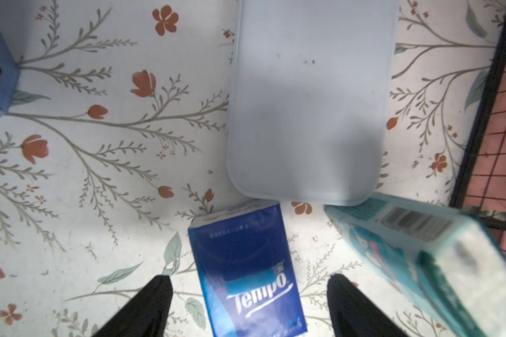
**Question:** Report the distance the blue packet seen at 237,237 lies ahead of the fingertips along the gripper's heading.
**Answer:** 16 mm more.

